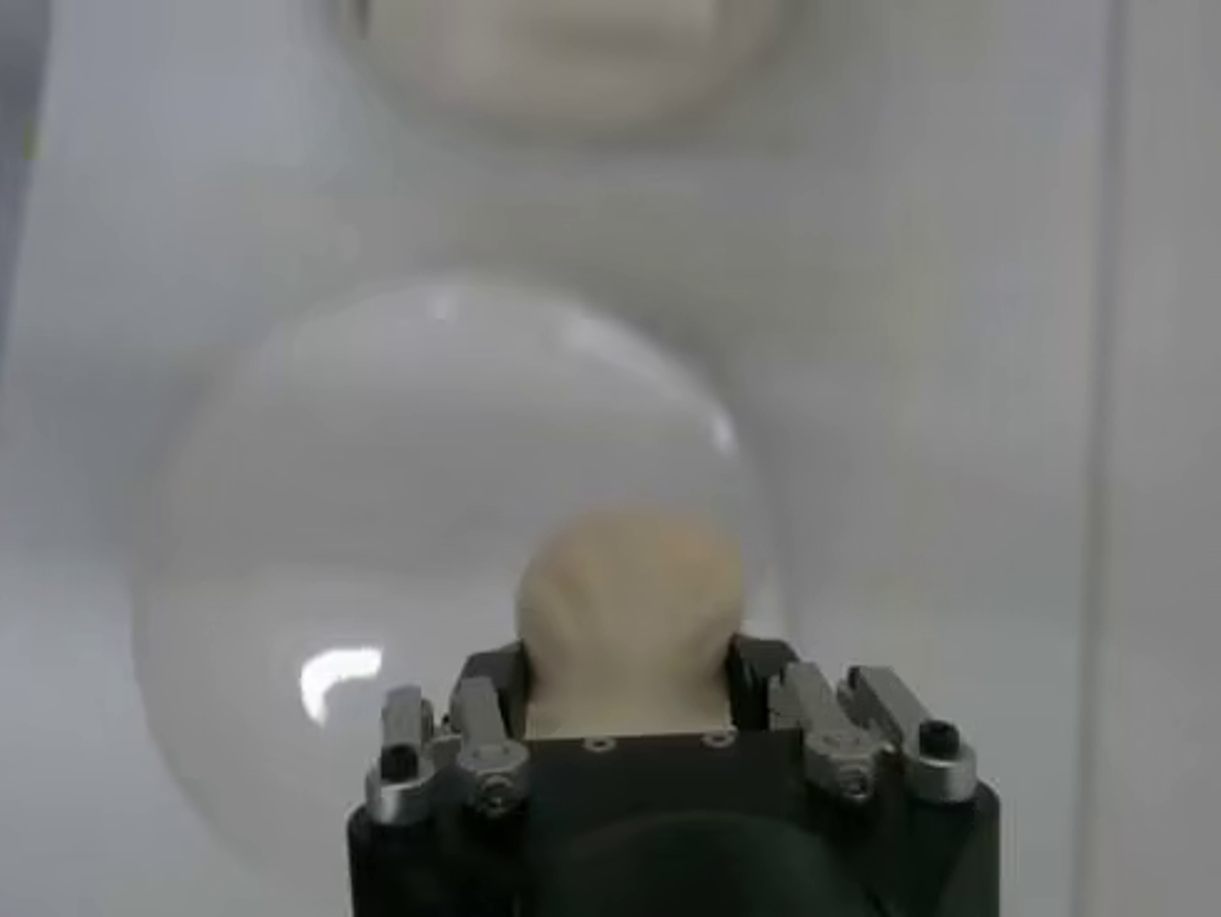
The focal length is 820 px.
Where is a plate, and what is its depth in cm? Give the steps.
Pixel: (282, 551)
Endpoints: (150, 726), (666, 355)
Size in pixels = √((666 - 150)² + (726 - 355)²) = 636 px
Real size ≈ 30.8 cm
Distance from the camera = focal length · real size / size in pixels = 820 · 30.8 / 636 = 39.7 cm
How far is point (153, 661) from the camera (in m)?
0.383
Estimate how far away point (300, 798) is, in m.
0.393
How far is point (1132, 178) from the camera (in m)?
0.509
